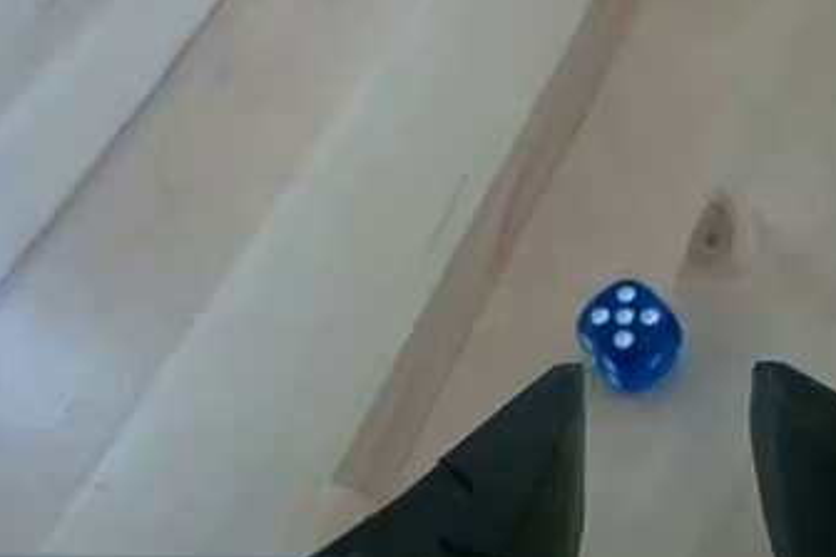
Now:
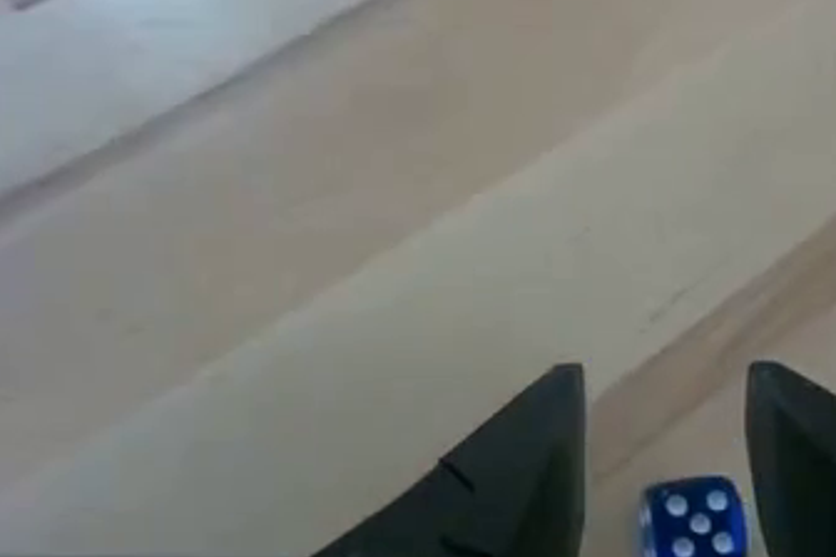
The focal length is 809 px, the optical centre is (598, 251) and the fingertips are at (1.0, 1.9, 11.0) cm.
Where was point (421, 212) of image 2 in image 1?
[215, 270]
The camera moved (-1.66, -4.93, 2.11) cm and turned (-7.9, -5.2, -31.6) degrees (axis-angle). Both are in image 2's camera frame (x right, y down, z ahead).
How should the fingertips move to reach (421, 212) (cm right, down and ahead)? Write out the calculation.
In image 1: (215, 270)
Lens distortion: small
With the camera's turn undone = (215, 270) rotated by (7.9, 5.2, 31.6) degrees = (366, -17)
Disparity in y = -17 - 212 = -229 px
Pixels from centre = -17 - 251 = -268 px
Depth = (focal length * move down - pixels from centre * move ahead) / disparity = (809 * (-4.93) - (-268) * 2.11) / (-229) = (-3988.37 - (-565.48)) / (-229) = -3422.89 / (-229) = 14.9 cm
Right of the camera = (x - centre x) * depth / focal length = (421 - 598) * 14.9 / 809 = -3.3 cm
Down from the camera = (y - centre y) * depth / focal length = (212 - 251) * 14.9 / 809 = -0.7 cm
Offset = (right, down, depth) - fingertips = (-3.3, -0.7, 14.9) - (1.0, 1.9, 11.0) = (-4.3, -2.6, 3.9) cm
Is that point where the fingertips would close? no
